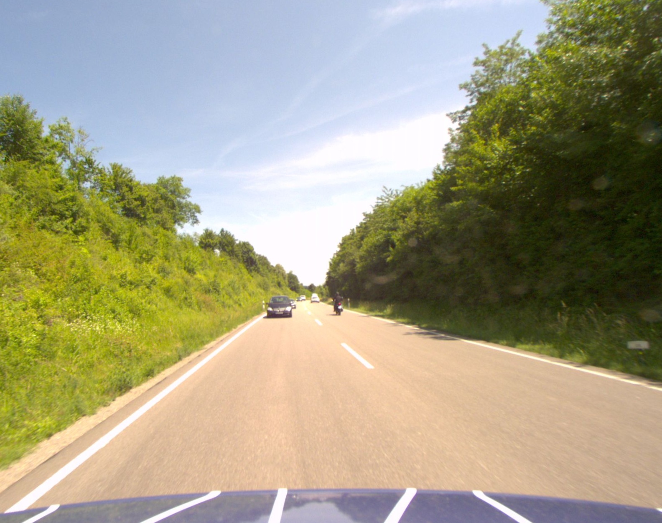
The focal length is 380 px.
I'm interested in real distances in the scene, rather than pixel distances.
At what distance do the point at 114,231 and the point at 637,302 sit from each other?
3484 cm

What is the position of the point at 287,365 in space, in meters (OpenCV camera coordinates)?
(-1.09, 2.50, 8.90)

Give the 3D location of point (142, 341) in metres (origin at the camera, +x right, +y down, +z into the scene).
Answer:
(-7.64, 3.20, 14.23)

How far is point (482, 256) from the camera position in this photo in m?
20.9

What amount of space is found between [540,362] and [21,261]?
17.6m

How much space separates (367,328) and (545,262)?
25.5 ft

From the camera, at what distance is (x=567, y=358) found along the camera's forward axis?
9.76 m

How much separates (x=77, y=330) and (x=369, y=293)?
149 feet

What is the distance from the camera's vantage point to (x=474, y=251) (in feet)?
75.7

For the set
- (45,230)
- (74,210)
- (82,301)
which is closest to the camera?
(82,301)

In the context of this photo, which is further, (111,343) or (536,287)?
(536,287)

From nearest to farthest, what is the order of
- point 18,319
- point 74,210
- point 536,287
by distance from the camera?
point 18,319, point 536,287, point 74,210

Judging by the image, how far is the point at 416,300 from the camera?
33.3 m

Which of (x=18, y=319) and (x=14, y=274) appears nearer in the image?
(x=18, y=319)

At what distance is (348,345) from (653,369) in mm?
7382

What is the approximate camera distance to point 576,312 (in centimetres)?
1459

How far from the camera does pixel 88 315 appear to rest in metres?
13.2

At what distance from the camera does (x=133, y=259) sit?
32.8 m

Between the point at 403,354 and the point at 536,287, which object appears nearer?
the point at 403,354

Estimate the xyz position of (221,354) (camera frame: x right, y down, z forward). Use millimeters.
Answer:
(-3246, 2732, 10585)

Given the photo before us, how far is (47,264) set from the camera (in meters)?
15.3

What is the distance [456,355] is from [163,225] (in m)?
56.7

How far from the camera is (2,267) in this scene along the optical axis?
12032 mm
